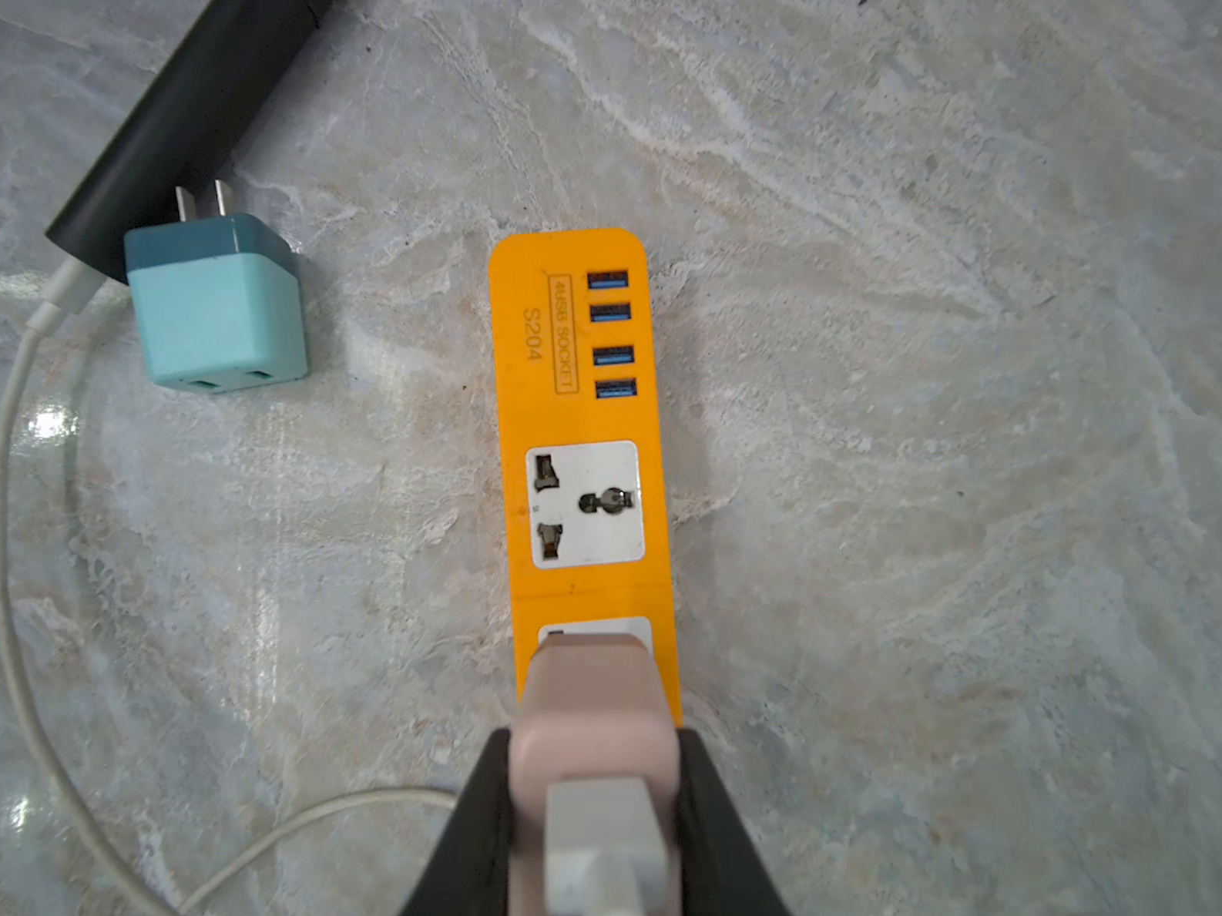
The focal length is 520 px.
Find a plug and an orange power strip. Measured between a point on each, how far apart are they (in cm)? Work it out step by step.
Plug: pixel (210, 271), depth ≈ 15.7 cm
Orange power strip: pixel (569, 280), depth ≈ 15.7 cm
Difference in the image plane ≈ 10.8 cm
Depth difference = 15.7 − 15.7 = 0.0 cm
Straight-line distance = √(difference in the image plane² + depth difference²) = √(10.8² + 0.0²) = 10.8 cm
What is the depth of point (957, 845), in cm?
19.0
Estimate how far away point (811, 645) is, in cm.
18.9
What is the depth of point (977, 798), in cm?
19.1
